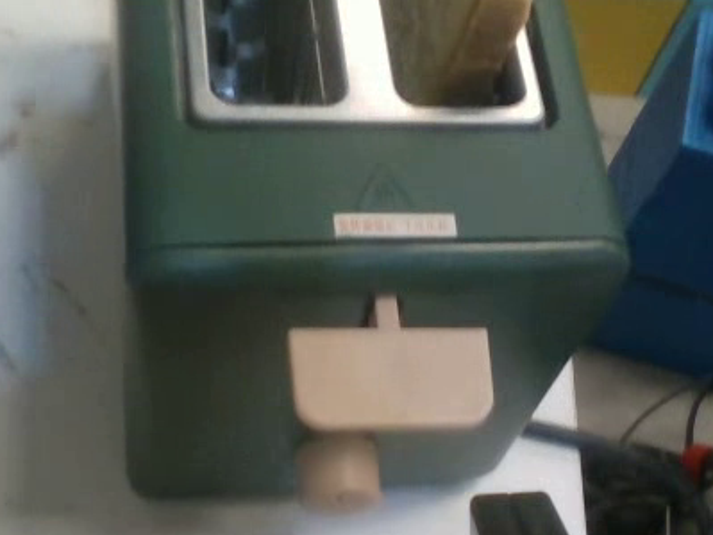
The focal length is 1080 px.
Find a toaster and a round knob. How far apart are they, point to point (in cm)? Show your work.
Toaster: pixel (252, 217), depth ≈ 25.7 cm
Round knob: pixel (338, 471), depth ≈ 33.4 cm
Gap across the image ≈ 7.1 cm
Depth gap = 33.4 − 25.7 = 7.7 cm
Straight-line distance = √(gap across the image² + depth gap²) = √(7.1² + 7.7²) = 10.5 cm
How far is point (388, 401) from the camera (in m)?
0.26
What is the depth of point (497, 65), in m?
0.30
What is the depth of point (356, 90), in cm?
27.9
